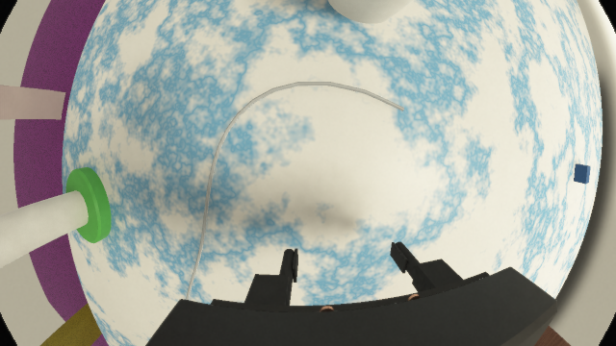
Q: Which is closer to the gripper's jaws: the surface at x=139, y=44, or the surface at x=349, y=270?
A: the surface at x=349, y=270
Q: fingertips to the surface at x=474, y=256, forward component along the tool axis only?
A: around 0.035 m
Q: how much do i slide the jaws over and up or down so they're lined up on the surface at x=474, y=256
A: right by 0.158 m / down by 0.046 m
